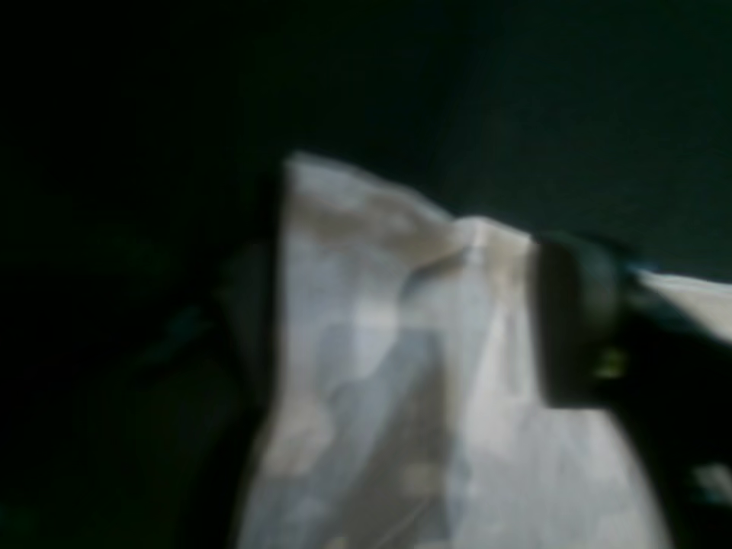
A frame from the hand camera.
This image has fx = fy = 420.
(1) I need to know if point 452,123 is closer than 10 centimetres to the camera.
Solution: No
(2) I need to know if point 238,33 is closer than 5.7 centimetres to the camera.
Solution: No
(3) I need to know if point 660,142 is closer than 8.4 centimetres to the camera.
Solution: No
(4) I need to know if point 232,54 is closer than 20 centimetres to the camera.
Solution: Yes
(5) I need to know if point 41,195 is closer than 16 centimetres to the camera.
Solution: Yes
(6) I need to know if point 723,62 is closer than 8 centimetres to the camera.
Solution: No
